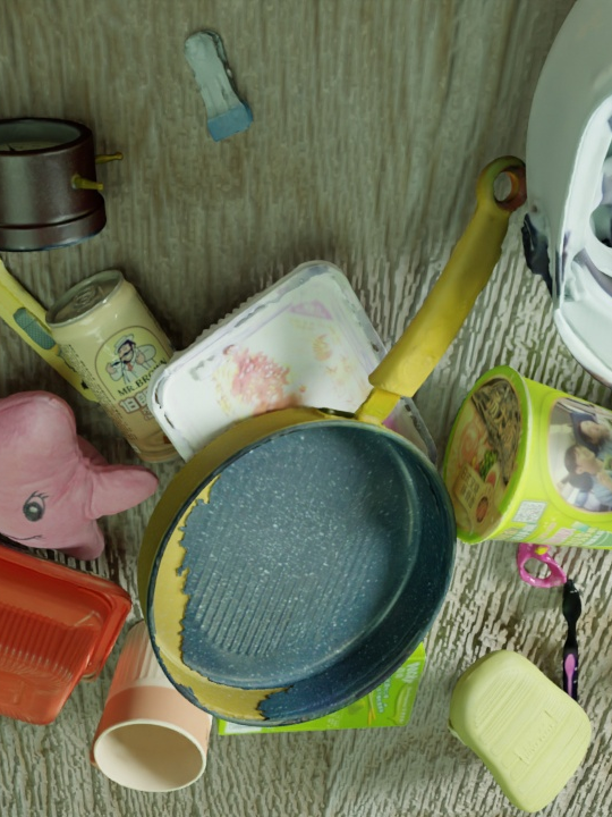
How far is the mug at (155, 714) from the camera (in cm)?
80.5
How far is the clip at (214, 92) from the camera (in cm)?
56.3
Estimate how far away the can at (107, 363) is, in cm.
65.1
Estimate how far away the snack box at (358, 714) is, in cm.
81.4
